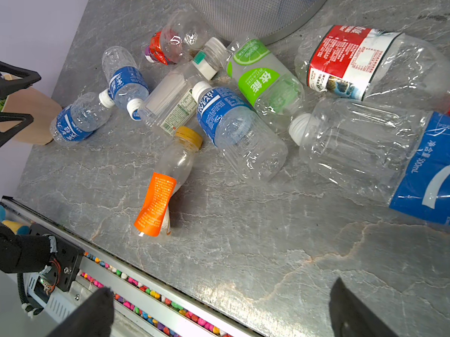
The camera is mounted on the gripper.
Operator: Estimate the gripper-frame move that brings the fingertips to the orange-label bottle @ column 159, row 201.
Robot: 7.7 cm to the left, then 10.9 cm down, then 20.9 cm forward
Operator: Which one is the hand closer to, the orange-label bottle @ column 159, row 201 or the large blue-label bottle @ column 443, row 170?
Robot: the large blue-label bottle
